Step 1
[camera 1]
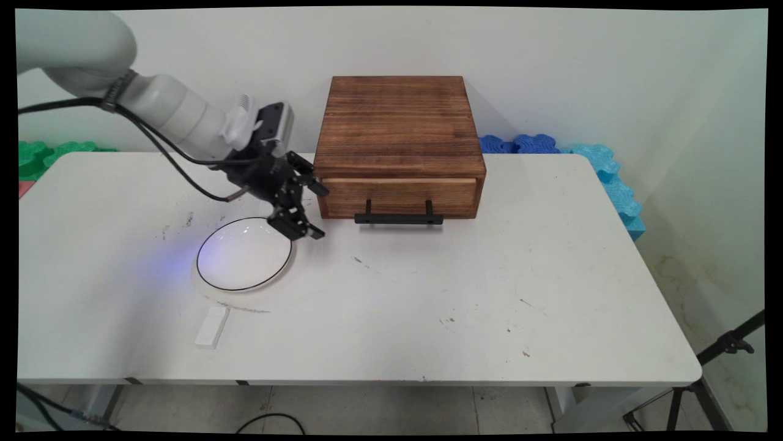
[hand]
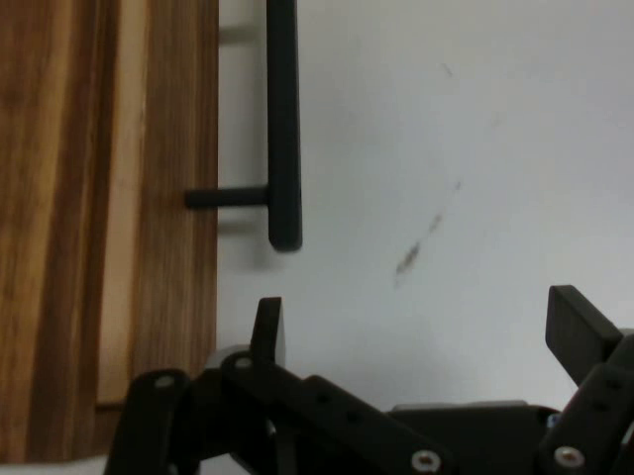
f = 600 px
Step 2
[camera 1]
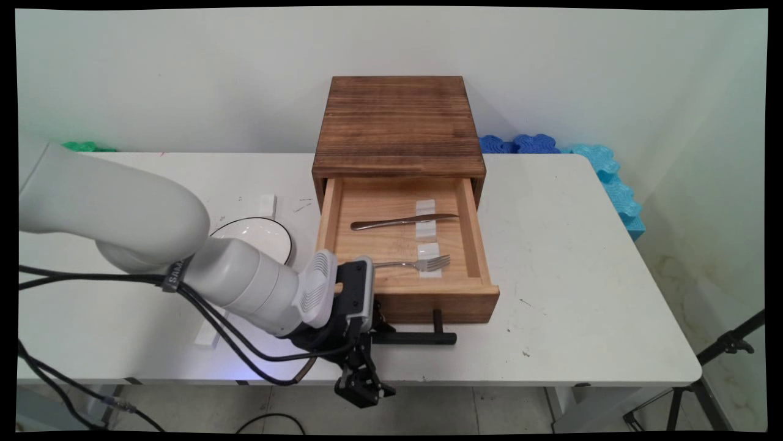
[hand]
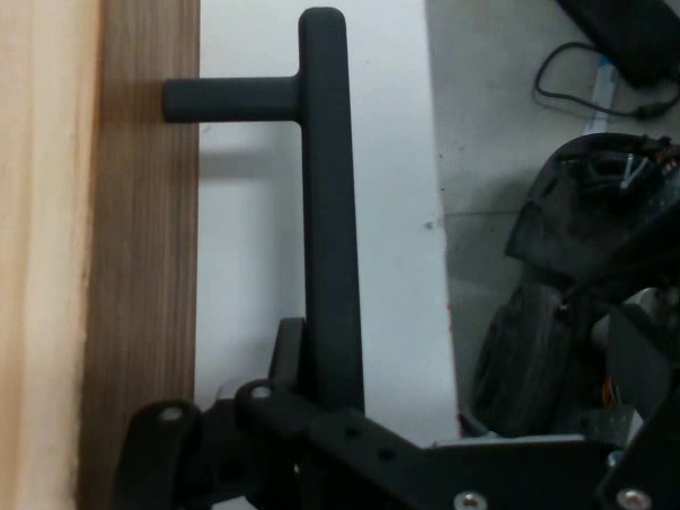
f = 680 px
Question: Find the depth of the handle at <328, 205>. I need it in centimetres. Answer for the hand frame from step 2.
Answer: Depth: 17.4cm.

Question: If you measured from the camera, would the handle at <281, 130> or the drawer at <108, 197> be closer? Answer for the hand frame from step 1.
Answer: The drawer is the nearer one.

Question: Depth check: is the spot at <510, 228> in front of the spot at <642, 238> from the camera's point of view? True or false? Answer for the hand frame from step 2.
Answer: False.

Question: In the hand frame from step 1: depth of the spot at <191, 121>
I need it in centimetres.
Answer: Somewhere near 31.0cm.

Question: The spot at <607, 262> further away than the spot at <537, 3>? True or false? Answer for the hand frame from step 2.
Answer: False.

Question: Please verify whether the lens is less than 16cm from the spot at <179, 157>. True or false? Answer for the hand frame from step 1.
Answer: False.

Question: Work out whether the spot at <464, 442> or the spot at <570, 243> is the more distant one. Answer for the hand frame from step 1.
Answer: The farther one is the spot at <570, 243>.

